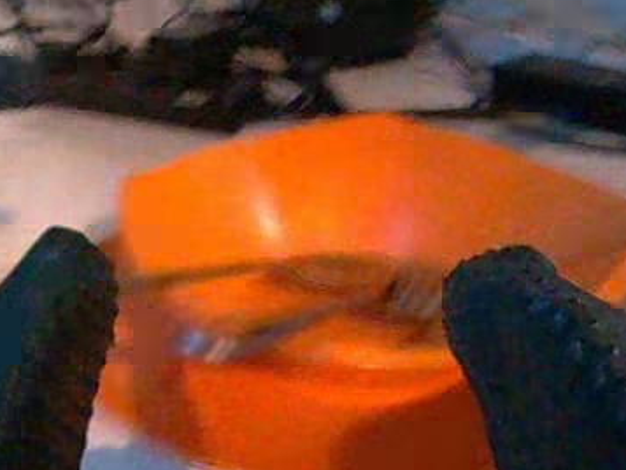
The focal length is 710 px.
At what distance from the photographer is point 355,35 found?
0.64m

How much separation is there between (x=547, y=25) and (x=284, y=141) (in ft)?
1.07

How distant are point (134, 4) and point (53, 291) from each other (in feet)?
2.38

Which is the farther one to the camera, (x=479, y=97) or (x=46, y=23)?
(x=46, y=23)

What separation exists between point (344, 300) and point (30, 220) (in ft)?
0.74

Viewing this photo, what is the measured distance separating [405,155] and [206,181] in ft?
0.33

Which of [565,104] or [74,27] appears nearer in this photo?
[565,104]

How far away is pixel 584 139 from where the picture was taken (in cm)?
49.3

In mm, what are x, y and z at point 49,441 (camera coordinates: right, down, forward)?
(-27, 21, 70)

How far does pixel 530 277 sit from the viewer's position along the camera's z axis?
89 mm

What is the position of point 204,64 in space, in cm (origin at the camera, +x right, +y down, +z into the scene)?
(-8.4, -13.3, 52.7)

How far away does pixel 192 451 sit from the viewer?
0.24 meters

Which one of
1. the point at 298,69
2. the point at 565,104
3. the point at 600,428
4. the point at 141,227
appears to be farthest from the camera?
the point at 298,69

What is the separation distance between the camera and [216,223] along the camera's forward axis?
1.046ft

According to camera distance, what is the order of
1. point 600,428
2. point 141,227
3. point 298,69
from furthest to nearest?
point 298,69 > point 141,227 > point 600,428

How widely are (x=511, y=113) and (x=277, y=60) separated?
214mm

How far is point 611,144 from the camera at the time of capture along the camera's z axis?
1.586ft

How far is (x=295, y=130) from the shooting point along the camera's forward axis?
35.1 centimetres

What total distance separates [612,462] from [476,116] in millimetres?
480

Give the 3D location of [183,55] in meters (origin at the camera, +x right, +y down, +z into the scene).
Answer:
(-0.099, -0.138, 0.518)

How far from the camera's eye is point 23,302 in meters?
0.08

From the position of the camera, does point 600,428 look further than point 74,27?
No

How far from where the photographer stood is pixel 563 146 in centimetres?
48.7
